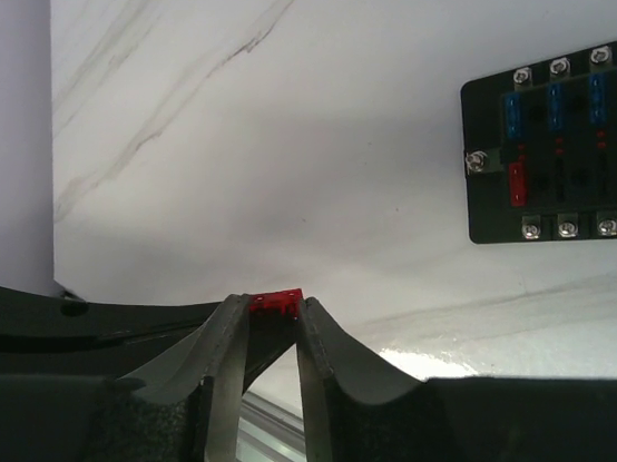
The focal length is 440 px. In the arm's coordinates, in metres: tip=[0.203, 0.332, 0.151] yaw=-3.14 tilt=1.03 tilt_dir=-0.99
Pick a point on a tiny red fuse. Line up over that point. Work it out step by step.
Tiny red fuse: at (516, 171)
Where the gripper would land: (435, 270)
Error right in the image ≈ 0.048 m
Error up in the image ≈ 0.051 m
Image right, in the arm's axes = (cos(yaw), sin(yaw)) = (cos(-3.14), sin(-3.14)) = (-1.000, -0.002)
Image up, in the arm's axes = (-sin(yaw), cos(yaw)) = (0.002, -1.000)
Move = error right × image right + error up × image up = 0.048 × (-1.000, -0.002) + 0.051 × (0.002, -1.000) = (-0.048, -0.051) m
Target = tip + move = (0.203, 0.332) + (-0.048, -0.051) = (0.155, 0.281) m
Distance to move = √((-0.048)² + (-0.051)²) = 0.070 m
Lined up already (within 0.02 m)? 0.070 ≥ 0.02, so no
